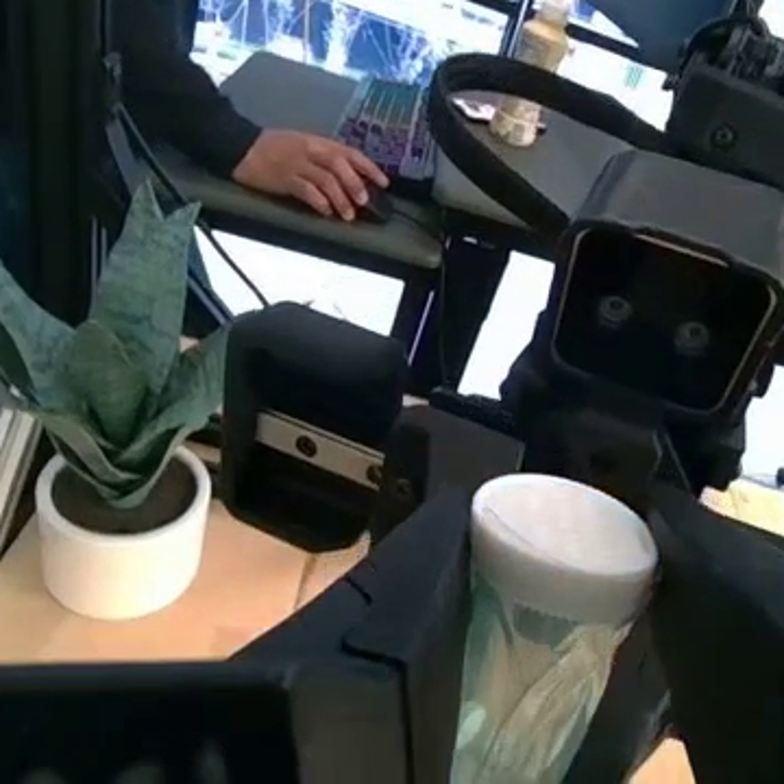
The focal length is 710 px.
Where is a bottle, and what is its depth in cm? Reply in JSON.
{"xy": [541, 31], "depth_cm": 90.0}
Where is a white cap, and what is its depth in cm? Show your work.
Pixel: (560, 541)
Edge pixels: (471, 525), (652, 570)
Apparent span = √((652 - 471)² + (570 - 525)²) = 187 px
Actual span ≈ 2.5 cm
Depth = focal length × actual span / apparent span = 710 × 2.5 / 187 = 9.5 cm
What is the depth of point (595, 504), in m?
0.104
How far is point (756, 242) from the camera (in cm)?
15.0
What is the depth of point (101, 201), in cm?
39.7
